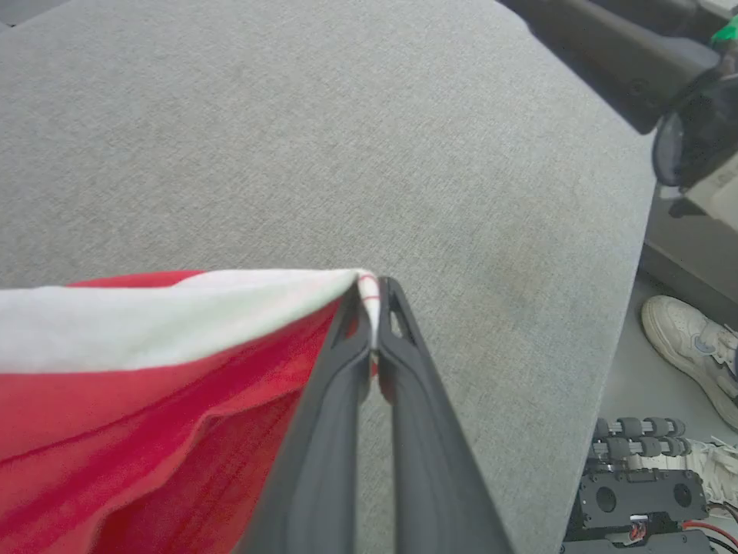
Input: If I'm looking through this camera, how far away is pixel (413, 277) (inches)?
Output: around 8.6 inches
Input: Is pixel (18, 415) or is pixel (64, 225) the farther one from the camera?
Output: pixel (64, 225)
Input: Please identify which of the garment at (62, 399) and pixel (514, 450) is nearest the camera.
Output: the garment at (62, 399)
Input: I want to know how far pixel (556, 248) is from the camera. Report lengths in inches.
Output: around 10.3 inches
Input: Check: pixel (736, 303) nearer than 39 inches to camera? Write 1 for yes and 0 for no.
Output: 1
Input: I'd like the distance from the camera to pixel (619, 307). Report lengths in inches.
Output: around 10.4 inches
